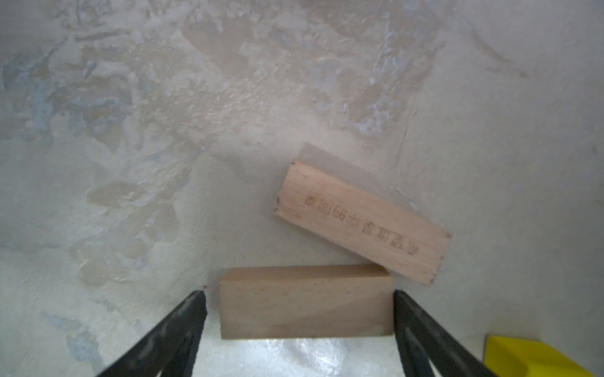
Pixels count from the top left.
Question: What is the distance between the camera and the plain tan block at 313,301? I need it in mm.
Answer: 93 millimeters.

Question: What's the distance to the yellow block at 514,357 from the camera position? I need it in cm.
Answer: 9.2 centimeters.

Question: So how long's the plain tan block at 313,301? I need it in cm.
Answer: 7.5 centimeters.

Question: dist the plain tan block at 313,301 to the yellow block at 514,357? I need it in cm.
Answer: 9.0 centimeters.

